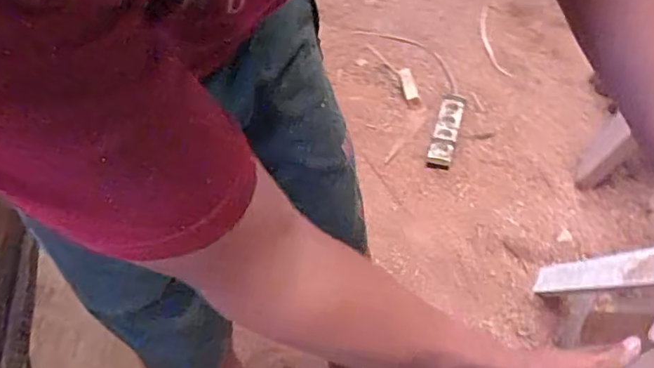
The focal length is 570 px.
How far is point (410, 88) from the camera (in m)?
1.627
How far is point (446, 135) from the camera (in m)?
1.465
